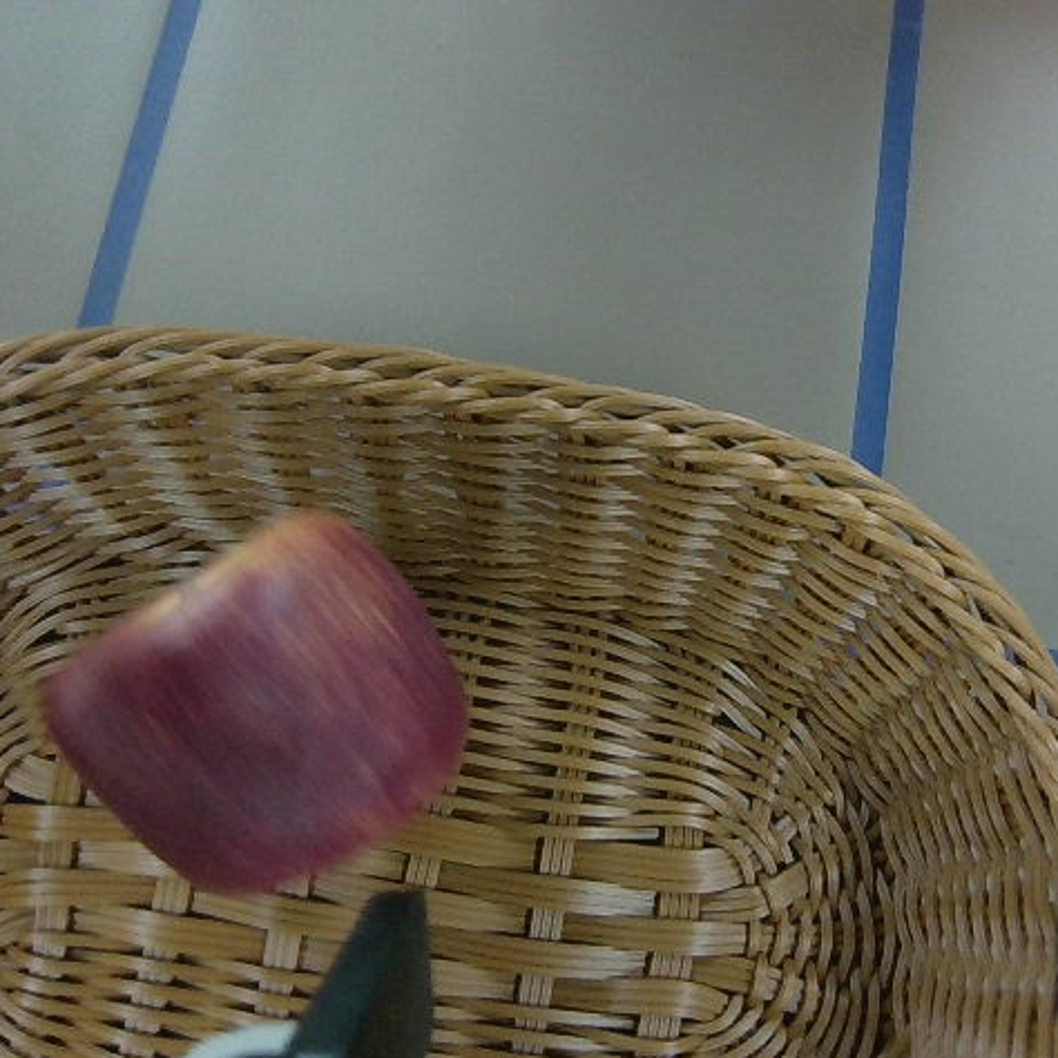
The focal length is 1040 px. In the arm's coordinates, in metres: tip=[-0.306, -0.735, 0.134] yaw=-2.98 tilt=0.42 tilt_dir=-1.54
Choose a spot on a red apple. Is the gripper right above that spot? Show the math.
Red apple: at (253, 699)
Where the gripper would land: (685, 890)
Gap right in the image ~ -0.095 m
Gap up in the image ~ 0.042 m
Image right, in the arm's axes = (cos(yaw), sin(yaw)) = (cos(-2.98), sin(-2.98)) = (-0.987, -0.161)
Image up, in the arm's axes = (-sin(yaw), cos(yaw)) = (0.161, -0.987)
Move = gap right * image right + gap up * image up = -0.095 * (-0.987, -0.161) + 0.042 * (0.161, -0.987) = (0.101, -0.026) m
New position = tip + move = (-0.306, -0.735) + (0.101, -0.026) = (-0.205, -0.761) m
Distance to move = sqrt(0.101**2 + (-0.026)**2) = 0.104 m
Lined up (within 0.02 m)? 0.104 >= 0.02, so no
